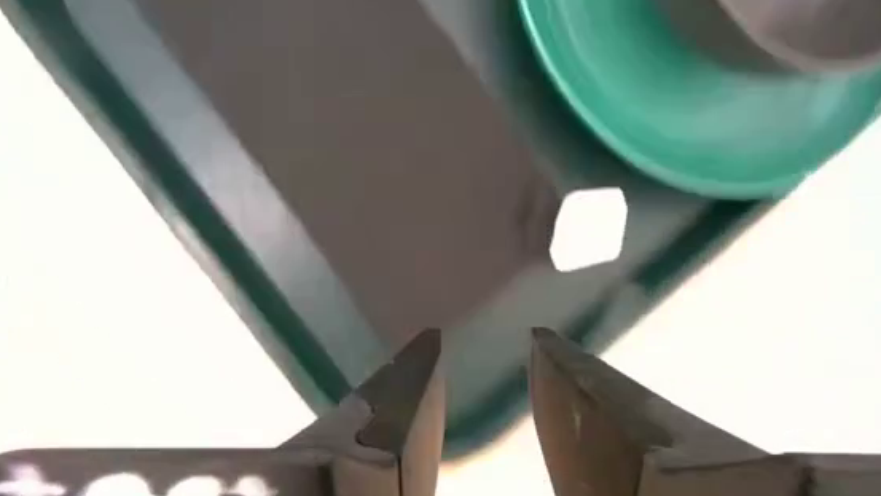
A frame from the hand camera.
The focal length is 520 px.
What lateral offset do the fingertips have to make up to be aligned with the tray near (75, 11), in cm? 18.5cm left
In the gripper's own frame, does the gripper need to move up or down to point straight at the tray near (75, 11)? up
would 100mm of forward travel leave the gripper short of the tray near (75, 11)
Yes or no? yes
